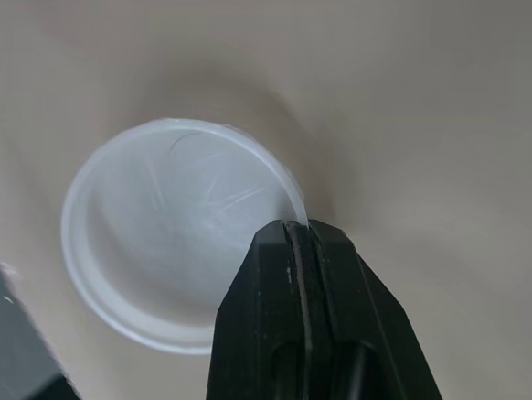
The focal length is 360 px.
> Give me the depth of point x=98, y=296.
roughly 4.1 in
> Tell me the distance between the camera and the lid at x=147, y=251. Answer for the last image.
roughly 4.3 in
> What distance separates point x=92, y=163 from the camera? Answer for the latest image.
roughly 3.9 in
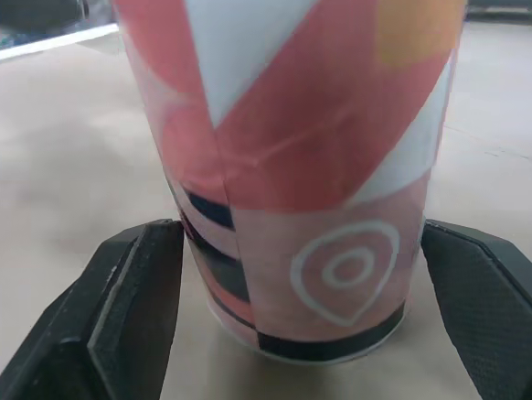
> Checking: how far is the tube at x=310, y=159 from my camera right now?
roughly 2.4 in
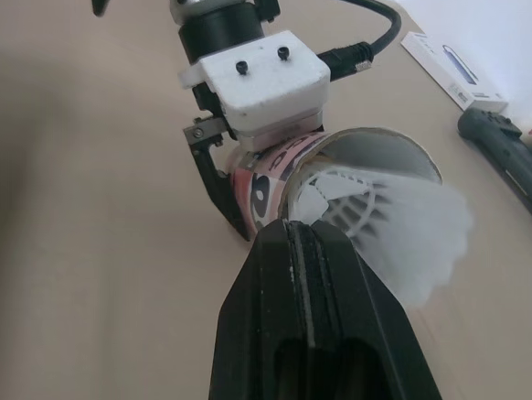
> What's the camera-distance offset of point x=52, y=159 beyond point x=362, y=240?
roughly 4.0 in
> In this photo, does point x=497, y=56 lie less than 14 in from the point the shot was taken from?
no
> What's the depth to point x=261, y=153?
roughly 6.5 in
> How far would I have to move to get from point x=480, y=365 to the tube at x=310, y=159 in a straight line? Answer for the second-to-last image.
roughly 2.1 in
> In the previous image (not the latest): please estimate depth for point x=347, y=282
roughly 3.1 in
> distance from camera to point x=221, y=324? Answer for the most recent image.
roughly 2.6 in
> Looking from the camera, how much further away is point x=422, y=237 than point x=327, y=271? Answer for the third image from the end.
roughly 1.2 in
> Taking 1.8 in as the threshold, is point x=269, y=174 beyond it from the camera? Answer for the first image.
yes
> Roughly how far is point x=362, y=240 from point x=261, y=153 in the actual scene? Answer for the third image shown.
roughly 2.3 in
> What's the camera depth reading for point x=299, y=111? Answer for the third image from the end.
roughly 3.6 in
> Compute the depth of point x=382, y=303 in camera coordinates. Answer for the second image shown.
roughly 3.5 in
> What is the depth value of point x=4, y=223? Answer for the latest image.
roughly 8.5 in
